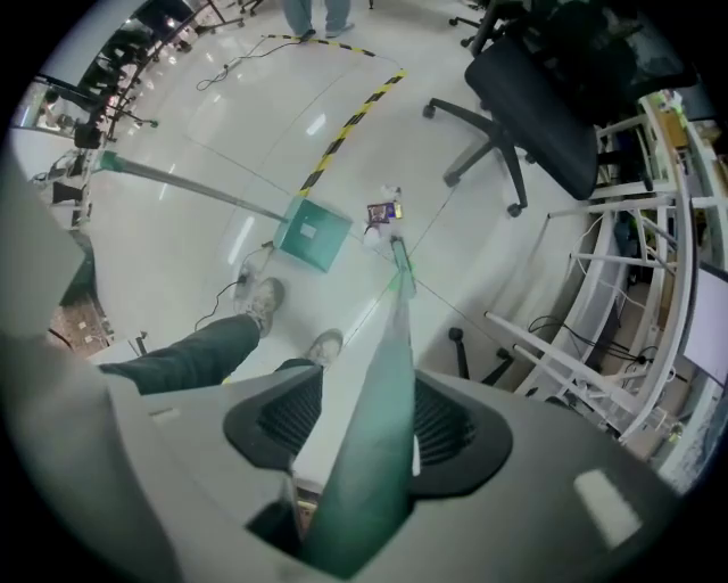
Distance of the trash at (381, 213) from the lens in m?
Close to 0.655 m.
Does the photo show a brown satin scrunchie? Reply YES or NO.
NO.
